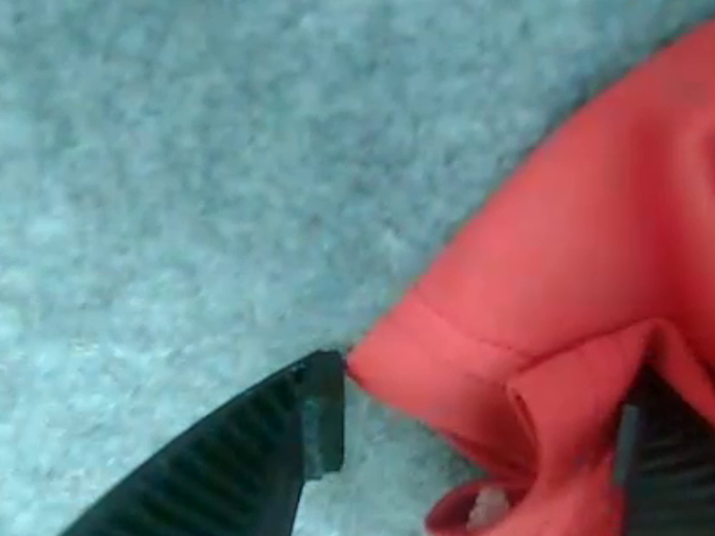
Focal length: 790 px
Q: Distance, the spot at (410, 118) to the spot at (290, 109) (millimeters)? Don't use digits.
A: fifteen millimetres
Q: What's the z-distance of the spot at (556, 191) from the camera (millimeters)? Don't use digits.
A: one hundred millimetres
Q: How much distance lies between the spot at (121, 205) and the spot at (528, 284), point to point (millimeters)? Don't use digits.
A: fifty-six millimetres
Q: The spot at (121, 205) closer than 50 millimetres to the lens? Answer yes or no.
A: no
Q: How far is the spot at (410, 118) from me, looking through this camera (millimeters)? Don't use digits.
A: ninety-seven millimetres
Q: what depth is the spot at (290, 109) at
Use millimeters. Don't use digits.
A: ninety-eight millimetres
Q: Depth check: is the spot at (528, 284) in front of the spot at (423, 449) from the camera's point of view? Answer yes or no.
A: yes
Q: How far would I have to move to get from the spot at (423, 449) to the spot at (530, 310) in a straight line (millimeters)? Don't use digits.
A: thirty-four millimetres
